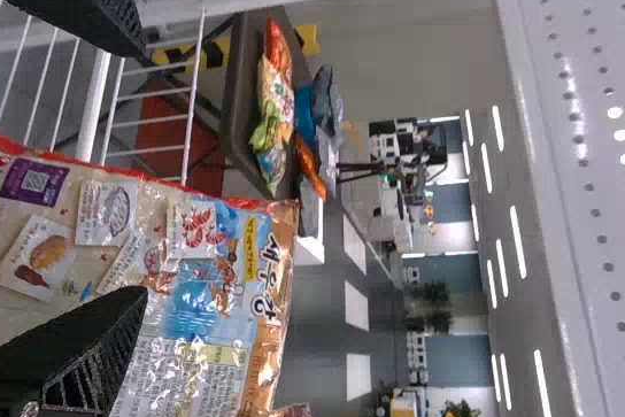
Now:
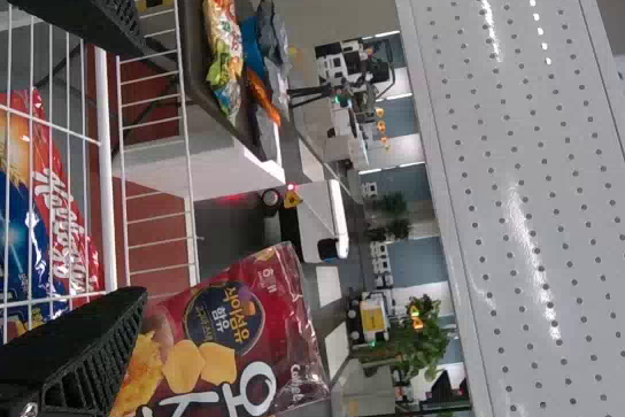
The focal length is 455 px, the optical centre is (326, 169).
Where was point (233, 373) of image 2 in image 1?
out of view
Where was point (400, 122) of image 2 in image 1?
[450, 208]
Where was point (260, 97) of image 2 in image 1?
[306, 167]
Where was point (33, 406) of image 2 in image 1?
on the gripper
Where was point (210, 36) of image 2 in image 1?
[261, 97]
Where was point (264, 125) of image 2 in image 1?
[308, 198]
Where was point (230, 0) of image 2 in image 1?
[287, 64]
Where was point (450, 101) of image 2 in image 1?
[594, 196]
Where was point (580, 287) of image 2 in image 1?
out of view
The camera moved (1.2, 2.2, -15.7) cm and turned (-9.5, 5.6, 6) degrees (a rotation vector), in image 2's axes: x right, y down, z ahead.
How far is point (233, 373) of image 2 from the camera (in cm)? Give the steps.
Match in image 1: out of view, so can't triangulate
Depth ≈ 37.2 cm
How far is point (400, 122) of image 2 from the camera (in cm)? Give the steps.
Match in image 1: (450, 208)
Lens distortion: small
Corrected for the turn = (450, 208) rotated by (9.5, -5.6, -6) degrees = (403, 122)
Parallax in x = 403 − 400 = 3 px, too small to triangulate
Depth ≈ 694.2 cm
